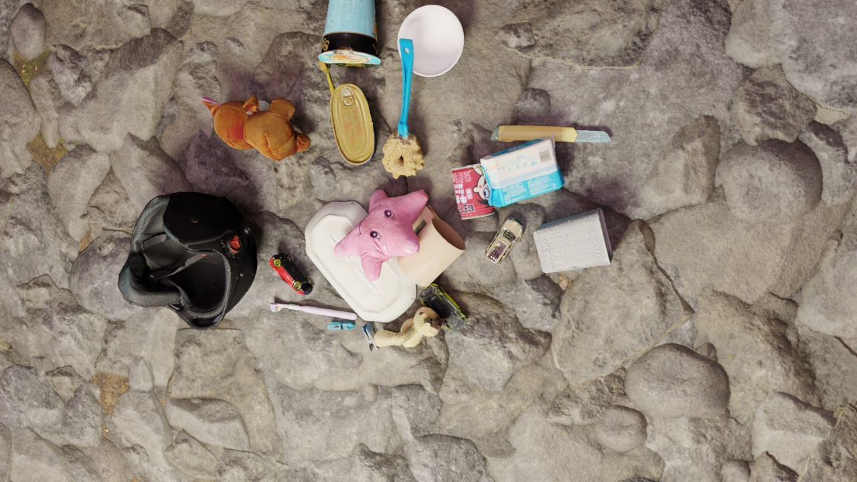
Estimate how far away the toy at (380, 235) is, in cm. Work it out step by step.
Opposite edges: (427, 193), (366, 278)
Actual size across the line of sight ≈ 19.0 cm
Size in the image = √((427 − 366)² + (278 − 193)²) = 105 px
Focal length ≈ 610 px
Depth = focal length × actual size ÷ size in the image = 610 × 19.0 ÷ 105 = 110.4 cm
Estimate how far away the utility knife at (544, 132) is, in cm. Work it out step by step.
Opposite edges: (492, 133), (608, 134)
Actual size across the line of sight ≈ 20.2 cm
Size in the image = √((608 − 492)² + (134 − 133)²) = 116 px
Depth = focal length × actual size ÷ size in the image = 610 × 20.2 ÷ 116 = 106.2 cm
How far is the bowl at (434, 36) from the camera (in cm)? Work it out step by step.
Opposite edges: (430, 4), (430, 77)
Actual size across the line of sight ≈ 12.7 cm
Size in the image = 77 − 4 = 73 px
Depth = focal length × actual size ÷ size in the image = 610 × 12.7 ÷ 73 = 106.1 cm
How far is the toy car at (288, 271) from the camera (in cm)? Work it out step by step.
Opposite edges: (274, 254), (309, 294)
Actual size across the line of sight ≈ 10.6 cm
Size in the image = √((309 − 274)² + (294 − 254)²) = 53 px
Depth = focal length × actual size ÷ size in the image = 610 × 10.6 ÷ 53 = 122.0 cm
